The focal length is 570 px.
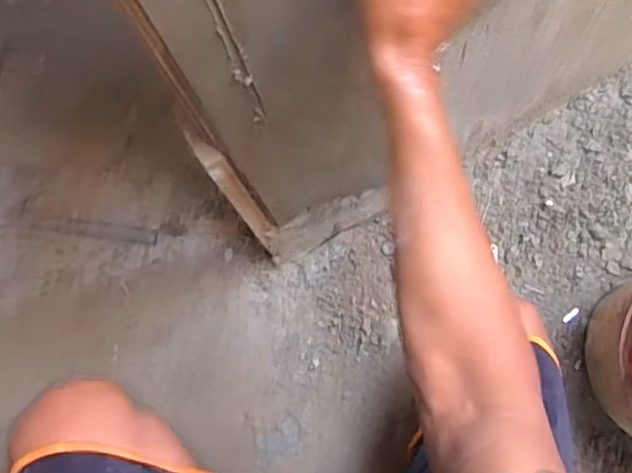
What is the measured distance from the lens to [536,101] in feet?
2.885

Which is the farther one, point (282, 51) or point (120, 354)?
point (120, 354)

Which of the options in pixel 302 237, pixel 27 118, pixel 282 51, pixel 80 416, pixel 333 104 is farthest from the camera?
pixel 27 118

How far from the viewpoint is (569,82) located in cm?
87.8

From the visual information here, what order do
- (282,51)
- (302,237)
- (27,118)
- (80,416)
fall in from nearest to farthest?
1. (282,51)
2. (80,416)
3. (302,237)
4. (27,118)

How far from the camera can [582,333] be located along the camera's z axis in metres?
0.881

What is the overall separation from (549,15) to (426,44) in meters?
0.387

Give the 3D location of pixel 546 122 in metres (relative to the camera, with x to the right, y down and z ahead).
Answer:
(0.400, -0.197, 0.928)

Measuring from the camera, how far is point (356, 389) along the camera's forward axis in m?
0.895

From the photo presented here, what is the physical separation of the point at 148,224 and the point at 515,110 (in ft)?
2.015

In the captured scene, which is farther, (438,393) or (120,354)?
(120,354)

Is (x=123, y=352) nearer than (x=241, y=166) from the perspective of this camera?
No

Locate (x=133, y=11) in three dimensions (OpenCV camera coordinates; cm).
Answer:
(-12.3, -15.8, 40.3)

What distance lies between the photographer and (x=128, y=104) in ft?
3.442

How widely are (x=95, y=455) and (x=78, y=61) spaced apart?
745mm

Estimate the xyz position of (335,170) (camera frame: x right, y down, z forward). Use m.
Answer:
(0.030, -0.089, 0.751)

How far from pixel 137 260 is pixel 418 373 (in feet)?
2.135

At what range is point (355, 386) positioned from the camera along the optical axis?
896mm

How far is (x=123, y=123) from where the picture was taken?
104.0 centimetres

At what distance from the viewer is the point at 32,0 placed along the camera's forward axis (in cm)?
116.8

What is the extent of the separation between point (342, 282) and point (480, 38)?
1.443ft

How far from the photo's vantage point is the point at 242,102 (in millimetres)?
530

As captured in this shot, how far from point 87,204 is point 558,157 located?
78.0cm
